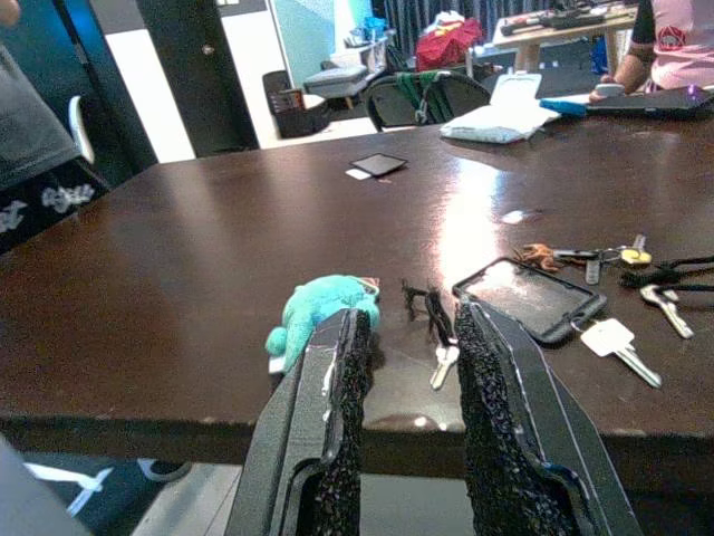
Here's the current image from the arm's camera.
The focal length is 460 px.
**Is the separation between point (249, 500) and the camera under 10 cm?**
Yes.

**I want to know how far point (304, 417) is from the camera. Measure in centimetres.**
7.4 cm.

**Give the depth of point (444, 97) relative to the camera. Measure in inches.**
45.6 in.

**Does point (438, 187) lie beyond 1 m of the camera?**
No.

